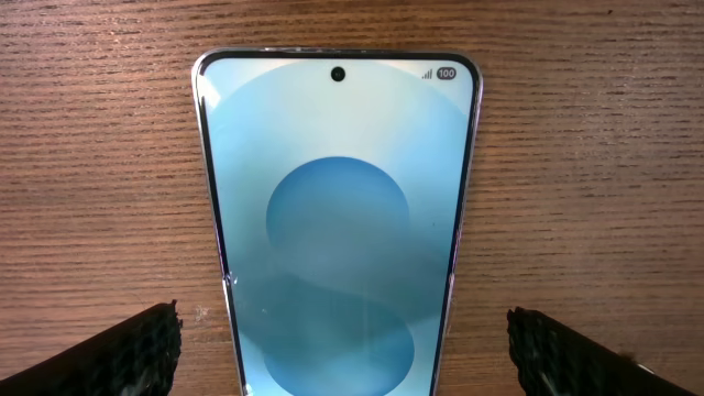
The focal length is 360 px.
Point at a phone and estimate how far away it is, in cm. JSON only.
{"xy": [338, 128], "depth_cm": 9.7}
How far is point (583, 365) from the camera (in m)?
0.071
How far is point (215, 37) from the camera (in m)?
0.095
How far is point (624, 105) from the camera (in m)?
0.106
